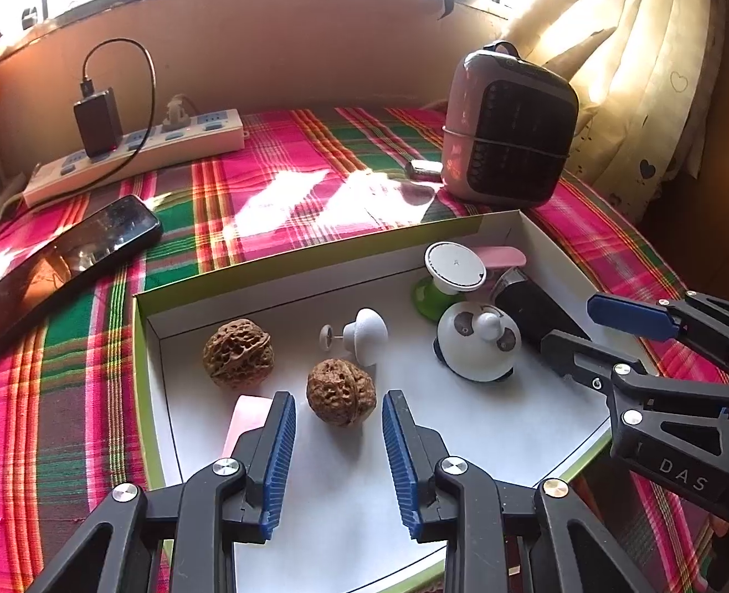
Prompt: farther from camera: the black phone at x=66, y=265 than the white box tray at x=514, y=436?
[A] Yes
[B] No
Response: A

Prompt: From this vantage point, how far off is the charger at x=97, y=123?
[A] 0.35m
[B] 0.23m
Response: B

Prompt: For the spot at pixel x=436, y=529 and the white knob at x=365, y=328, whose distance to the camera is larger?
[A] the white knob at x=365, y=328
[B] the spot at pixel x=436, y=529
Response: A

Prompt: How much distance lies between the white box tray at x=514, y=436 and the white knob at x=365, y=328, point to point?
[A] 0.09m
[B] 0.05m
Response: A

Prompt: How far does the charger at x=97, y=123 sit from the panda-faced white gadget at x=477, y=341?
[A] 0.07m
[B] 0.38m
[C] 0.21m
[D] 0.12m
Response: B

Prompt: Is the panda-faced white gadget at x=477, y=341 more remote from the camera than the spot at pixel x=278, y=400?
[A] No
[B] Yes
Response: B

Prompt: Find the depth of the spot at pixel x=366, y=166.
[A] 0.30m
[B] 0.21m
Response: A

